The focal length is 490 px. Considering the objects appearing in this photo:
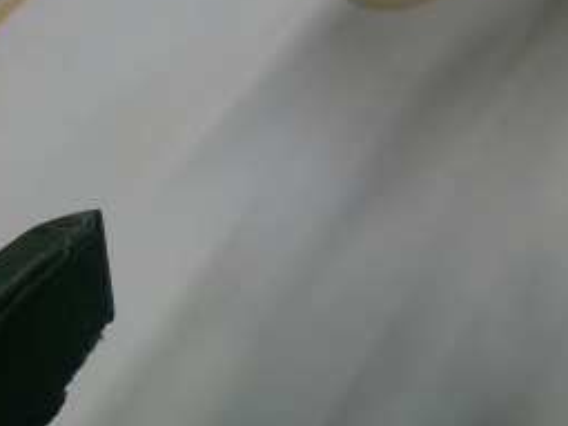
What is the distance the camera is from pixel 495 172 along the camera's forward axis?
0.161 metres

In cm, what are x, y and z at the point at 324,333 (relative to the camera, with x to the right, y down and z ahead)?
(1.3, 3.9, 15.6)

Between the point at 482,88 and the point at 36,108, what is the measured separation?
0.783 feet

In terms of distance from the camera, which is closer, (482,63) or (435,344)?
(435,344)

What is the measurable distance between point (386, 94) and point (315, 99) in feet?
0.101

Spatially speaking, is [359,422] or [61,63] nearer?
[359,422]

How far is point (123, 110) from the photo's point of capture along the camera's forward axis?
249 millimetres

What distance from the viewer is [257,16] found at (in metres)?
0.248

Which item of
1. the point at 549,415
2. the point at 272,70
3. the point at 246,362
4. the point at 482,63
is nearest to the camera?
the point at 549,415

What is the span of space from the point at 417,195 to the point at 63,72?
0.745ft

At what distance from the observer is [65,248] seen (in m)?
0.078

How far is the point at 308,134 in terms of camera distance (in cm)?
19.7

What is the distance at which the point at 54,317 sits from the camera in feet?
0.244

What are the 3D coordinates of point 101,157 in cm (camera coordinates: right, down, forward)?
(-8.9, -2.7, 23.8)

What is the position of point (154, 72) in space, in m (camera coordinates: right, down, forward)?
(-0.068, -0.074, 0.255)

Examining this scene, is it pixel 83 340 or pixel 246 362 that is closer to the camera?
pixel 83 340

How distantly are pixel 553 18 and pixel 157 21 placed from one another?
206 millimetres

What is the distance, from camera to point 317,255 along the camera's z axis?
0.170m

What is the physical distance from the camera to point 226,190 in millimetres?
199

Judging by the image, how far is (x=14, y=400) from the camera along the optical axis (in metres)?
0.065

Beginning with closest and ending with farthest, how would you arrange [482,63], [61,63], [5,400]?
[5,400] < [482,63] < [61,63]

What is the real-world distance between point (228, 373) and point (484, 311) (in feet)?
0.275

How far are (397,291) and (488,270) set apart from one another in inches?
1.13
